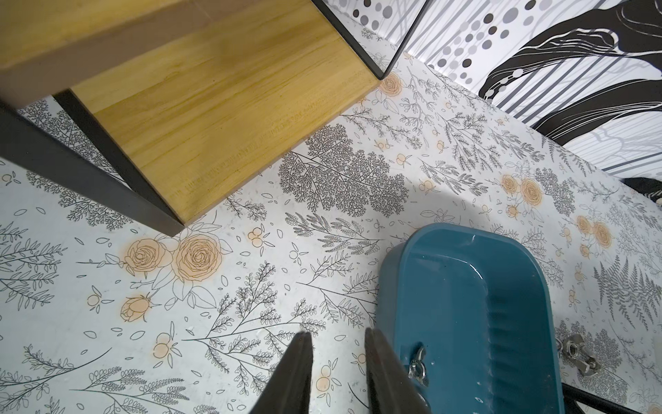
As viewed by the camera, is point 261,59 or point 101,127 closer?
point 101,127

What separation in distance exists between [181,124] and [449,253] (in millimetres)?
311

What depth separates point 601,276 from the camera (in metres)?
0.339

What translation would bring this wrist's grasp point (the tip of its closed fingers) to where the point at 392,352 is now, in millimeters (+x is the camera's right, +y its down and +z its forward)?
(20, -5, -17)

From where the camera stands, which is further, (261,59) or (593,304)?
(593,304)

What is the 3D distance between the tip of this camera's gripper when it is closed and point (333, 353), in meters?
0.147

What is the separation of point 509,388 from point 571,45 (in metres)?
0.393

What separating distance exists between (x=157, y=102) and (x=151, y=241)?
121 millimetres

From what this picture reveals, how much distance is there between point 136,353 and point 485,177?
419 millimetres

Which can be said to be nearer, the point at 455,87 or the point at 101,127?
the point at 101,127

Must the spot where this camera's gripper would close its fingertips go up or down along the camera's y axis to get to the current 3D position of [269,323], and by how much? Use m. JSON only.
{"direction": "down", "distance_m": 0.048}

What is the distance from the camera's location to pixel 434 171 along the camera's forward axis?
302 millimetres

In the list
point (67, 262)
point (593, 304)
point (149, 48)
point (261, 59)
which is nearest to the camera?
point (149, 48)

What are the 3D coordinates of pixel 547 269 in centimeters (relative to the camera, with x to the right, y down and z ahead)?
(29.0, 7.9, 31.4)

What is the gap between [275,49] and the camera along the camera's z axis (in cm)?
26.6

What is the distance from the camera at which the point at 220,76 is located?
0.240 metres

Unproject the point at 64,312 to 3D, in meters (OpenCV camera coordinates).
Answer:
(-0.203, 0.074, 0.175)

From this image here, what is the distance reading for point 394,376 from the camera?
0.215 feet

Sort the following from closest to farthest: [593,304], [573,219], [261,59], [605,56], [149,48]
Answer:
[149,48] < [261,59] < [605,56] < [593,304] < [573,219]

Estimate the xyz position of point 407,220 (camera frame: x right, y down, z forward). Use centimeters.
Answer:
(8.8, 1.4, 27.4)

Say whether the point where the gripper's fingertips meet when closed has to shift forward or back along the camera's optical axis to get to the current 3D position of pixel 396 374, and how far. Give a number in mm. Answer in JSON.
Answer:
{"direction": "back", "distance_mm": 27}

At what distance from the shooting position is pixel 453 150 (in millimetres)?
319

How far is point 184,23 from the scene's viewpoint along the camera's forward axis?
0.082m

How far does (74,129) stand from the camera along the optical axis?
20.3 cm

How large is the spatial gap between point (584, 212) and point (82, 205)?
0.625 m

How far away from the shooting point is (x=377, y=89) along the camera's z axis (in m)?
0.308

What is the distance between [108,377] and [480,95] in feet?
1.769
